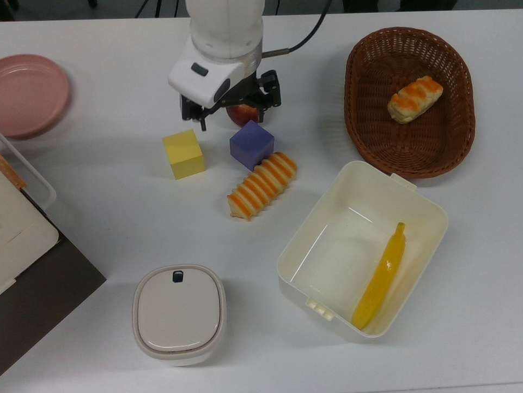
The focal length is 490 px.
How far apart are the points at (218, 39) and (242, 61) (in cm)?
4.6
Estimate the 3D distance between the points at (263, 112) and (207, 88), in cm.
19.6
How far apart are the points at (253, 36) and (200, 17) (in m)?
0.070
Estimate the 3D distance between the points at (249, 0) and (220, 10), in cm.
3.0
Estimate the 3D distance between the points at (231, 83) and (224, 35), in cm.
7.4
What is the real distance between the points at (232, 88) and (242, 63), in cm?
6.2
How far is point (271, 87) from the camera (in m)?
0.692
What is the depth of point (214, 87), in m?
0.569
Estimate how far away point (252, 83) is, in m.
0.650
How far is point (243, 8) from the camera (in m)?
0.495
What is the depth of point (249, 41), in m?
0.555
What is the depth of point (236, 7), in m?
0.490
